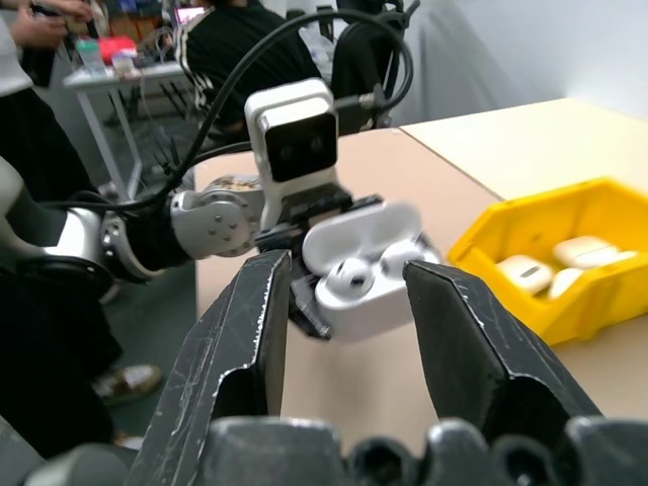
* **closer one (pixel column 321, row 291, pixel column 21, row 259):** pixel column 321, row 291
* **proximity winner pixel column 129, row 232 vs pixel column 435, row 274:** pixel column 435, row 274
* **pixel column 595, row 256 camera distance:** 356 millimetres
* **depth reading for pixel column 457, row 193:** 532 millimetres
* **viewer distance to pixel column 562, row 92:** 850 millimetres
